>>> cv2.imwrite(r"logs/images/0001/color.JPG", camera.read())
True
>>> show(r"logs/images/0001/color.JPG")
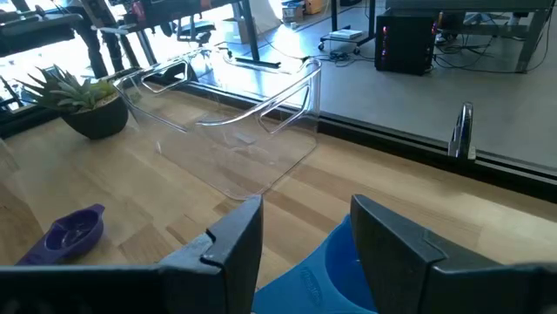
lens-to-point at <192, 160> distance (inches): 14.7
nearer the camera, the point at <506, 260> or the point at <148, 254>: point at <506, 260>
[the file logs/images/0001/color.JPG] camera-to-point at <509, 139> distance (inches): 68.6
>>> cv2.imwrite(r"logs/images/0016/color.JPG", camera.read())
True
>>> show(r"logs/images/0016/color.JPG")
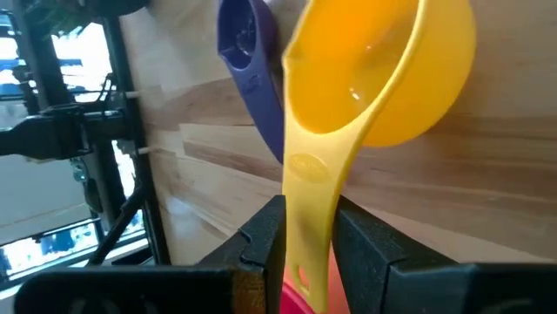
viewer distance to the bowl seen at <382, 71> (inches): 5.0
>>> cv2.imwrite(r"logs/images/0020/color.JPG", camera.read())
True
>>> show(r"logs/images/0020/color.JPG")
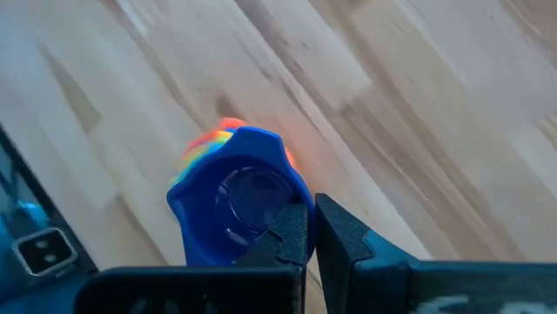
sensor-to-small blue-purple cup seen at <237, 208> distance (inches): 5.0
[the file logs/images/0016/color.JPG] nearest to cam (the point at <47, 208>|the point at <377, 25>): point at <377, 25>
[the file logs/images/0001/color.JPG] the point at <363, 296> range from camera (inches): 8.4
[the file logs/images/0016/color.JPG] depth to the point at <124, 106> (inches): 20.7
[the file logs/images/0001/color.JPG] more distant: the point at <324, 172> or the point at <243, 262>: point at <324, 172>
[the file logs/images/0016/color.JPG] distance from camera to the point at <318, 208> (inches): 3.9
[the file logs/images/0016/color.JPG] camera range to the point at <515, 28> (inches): 3.9
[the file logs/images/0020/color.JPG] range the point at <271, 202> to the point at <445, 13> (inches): 7.0
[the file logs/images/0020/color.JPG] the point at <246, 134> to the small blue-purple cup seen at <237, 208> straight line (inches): 1.6
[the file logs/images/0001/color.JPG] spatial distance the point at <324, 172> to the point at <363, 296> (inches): 6.2
